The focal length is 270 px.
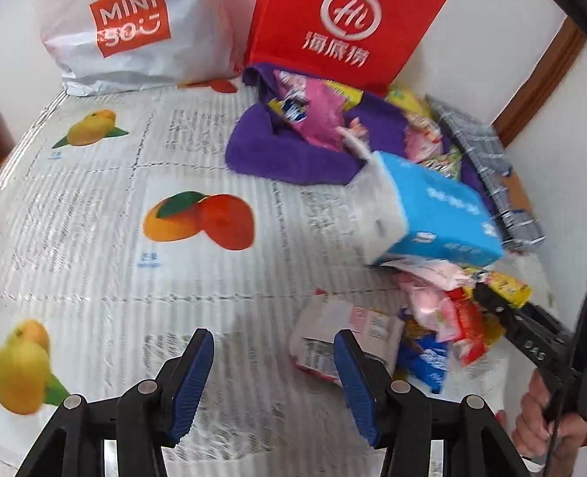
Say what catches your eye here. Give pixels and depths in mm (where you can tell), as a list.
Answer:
- white packet (330, 319): 165 mm
- white plastic bag (134, 29)
- red paper bag (344, 29)
- fruit-print tablecloth (113, 234): 159 mm

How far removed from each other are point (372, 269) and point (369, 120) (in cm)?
26.9

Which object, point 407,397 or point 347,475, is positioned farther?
point 347,475

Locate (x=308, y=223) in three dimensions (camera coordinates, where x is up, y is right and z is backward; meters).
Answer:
(0.012, 0.012, -0.219)

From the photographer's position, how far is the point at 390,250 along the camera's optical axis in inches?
7.56

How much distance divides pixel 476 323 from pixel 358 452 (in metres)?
0.15

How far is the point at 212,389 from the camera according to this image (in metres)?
0.13

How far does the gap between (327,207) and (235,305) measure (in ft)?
0.40

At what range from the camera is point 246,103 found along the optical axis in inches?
12.05

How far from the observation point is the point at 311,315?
17.1 cm

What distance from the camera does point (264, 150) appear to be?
0.22 m

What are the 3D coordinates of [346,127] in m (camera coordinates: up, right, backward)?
(0.130, 0.063, -0.289)

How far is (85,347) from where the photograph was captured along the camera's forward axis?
0.369 ft

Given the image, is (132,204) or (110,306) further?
(132,204)

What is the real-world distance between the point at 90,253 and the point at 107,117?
179mm

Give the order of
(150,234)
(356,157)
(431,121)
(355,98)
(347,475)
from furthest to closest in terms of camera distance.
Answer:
1. (431,121)
2. (355,98)
3. (356,157)
4. (150,234)
5. (347,475)

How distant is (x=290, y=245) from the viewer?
0.20m

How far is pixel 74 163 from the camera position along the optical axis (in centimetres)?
17.9
